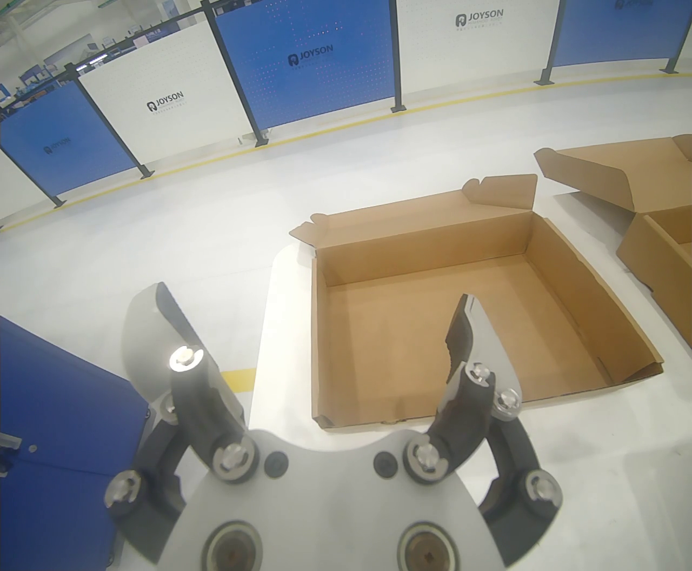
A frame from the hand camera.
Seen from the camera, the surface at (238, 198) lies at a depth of 233 centimeters.
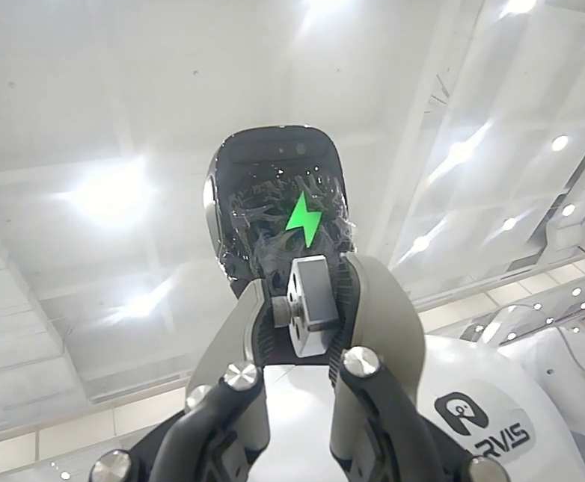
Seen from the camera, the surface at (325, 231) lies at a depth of 37 centimeters.
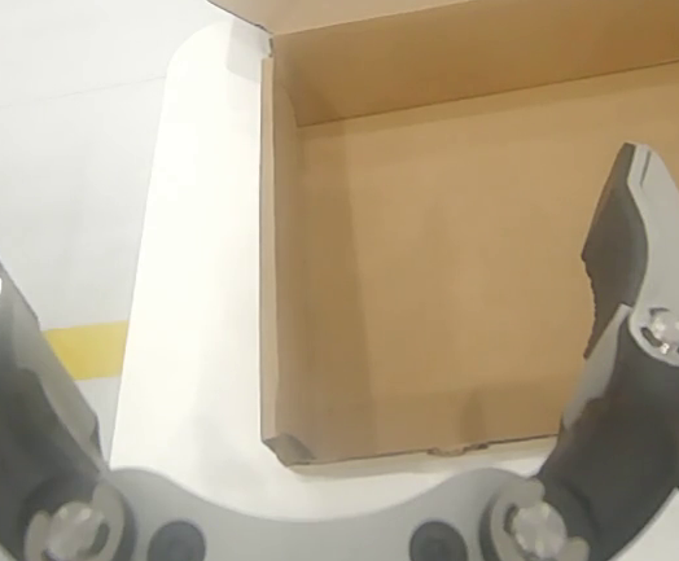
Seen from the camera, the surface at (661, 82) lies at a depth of 37 centimeters.
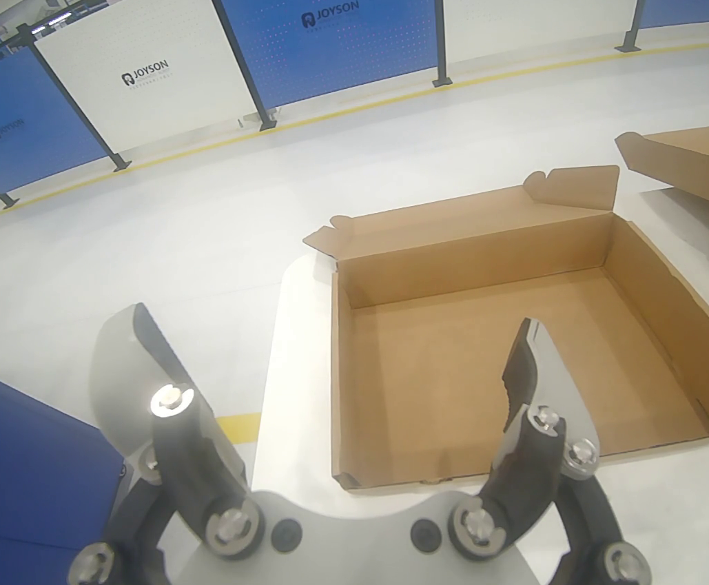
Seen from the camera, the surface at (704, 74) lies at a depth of 212 centimeters.
